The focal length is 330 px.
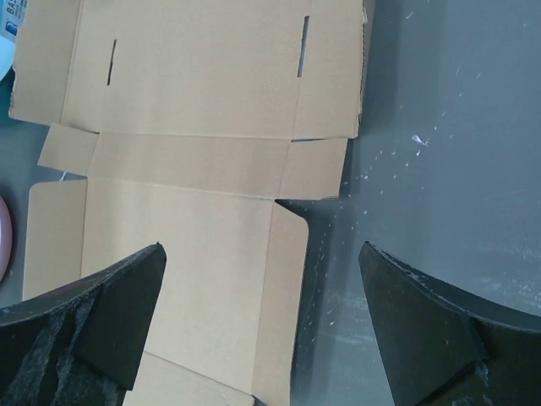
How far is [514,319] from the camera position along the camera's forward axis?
0.072 meters

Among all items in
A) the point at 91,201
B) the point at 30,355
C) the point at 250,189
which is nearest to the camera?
the point at 30,355

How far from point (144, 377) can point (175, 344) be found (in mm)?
55

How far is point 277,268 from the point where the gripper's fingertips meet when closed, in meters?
0.156

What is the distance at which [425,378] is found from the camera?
0.090 m

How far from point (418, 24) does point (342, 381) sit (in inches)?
11.67

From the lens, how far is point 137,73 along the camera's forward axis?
417 millimetres

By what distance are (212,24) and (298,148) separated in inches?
7.37

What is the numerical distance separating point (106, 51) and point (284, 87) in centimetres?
27.7

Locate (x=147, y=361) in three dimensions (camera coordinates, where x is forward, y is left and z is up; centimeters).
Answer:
(35.6, 13.3, -16.9)

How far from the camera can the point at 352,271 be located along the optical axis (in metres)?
0.272

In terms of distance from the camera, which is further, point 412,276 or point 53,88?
point 53,88

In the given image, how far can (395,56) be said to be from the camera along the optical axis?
0.273 metres

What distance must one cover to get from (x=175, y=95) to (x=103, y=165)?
133 millimetres

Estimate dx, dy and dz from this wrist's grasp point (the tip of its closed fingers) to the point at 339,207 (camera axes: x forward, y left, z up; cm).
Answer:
(13.4, -6.2, 1.9)

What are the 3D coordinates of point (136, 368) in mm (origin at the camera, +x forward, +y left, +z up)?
(118, 48, -59)

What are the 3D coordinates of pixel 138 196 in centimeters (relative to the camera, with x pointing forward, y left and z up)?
(39.8, 15.9, 1.1)

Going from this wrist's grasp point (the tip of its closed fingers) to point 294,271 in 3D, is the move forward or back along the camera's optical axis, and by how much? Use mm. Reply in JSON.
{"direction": "forward", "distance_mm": 134}

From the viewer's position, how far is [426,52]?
0.858 feet

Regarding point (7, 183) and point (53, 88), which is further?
point (7, 183)

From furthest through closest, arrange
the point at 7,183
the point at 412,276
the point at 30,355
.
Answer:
the point at 7,183, the point at 412,276, the point at 30,355

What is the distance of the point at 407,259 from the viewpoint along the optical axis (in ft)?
0.832

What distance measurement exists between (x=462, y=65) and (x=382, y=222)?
13.4cm

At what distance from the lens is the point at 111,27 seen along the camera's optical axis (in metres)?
0.444

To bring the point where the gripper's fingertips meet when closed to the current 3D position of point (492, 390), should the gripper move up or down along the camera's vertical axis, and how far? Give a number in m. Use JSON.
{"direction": "down", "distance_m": 0.017}

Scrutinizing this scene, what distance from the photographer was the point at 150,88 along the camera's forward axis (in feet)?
1.330
